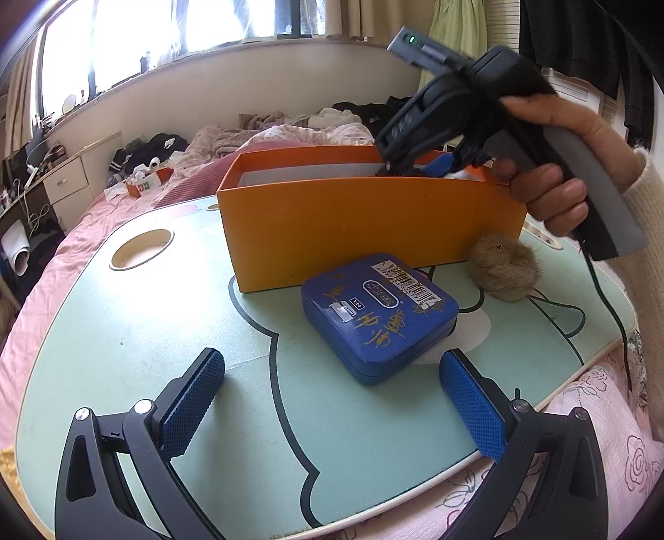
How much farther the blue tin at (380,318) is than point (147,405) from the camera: 0.052 meters.
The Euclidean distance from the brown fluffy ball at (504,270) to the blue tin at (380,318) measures 0.100 meters.
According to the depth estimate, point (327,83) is 1.044 meters from the camera.
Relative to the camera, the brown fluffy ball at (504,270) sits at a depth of 0.141 meters.
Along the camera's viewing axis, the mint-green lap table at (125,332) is 0.122 meters out.
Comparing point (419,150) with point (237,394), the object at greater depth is point (419,150).
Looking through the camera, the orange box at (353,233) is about 0.144 meters away.
